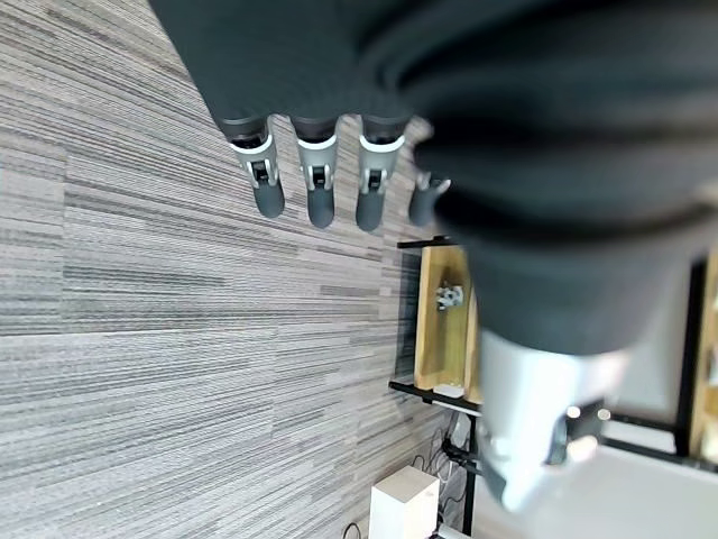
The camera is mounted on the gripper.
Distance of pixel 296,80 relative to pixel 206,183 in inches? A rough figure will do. 29 inches
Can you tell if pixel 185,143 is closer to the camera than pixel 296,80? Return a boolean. False
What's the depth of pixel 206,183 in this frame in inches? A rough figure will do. 28 inches
